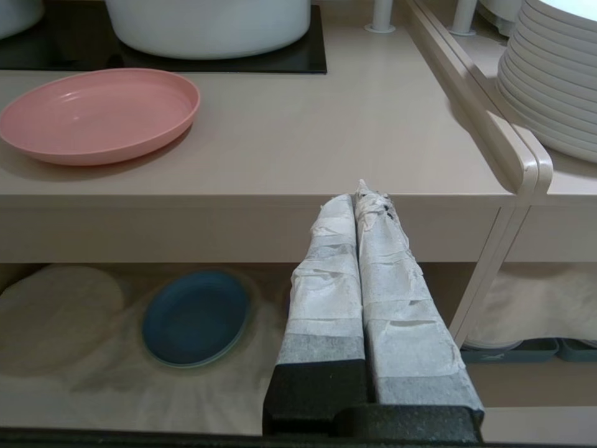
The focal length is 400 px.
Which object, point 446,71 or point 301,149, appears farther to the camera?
point 446,71

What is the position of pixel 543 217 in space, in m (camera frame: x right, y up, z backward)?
(0.239, 0.006, -0.372)

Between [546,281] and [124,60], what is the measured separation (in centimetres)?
69.8

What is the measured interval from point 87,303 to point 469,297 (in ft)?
2.256

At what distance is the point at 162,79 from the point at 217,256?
9.44 inches

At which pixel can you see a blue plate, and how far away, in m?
[195,318], 0.739 m

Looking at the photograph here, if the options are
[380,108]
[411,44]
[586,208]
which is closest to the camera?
[586,208]

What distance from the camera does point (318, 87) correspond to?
20.09 inches

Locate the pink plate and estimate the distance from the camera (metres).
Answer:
(99, 114), 0.453 metres

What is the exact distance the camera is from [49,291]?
800mm

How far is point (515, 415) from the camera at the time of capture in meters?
0.696

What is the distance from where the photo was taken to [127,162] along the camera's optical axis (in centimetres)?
39.0

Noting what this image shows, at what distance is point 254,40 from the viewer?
0.560 metres

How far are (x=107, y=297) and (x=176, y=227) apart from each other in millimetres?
507

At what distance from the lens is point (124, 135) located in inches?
16.66

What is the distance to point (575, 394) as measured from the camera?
2.314ft

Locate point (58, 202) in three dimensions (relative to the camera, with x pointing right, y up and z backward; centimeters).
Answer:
(-20.8, 1.9, -35.9)

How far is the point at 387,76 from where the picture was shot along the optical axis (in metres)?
0.534

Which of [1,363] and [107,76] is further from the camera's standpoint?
[1,363]
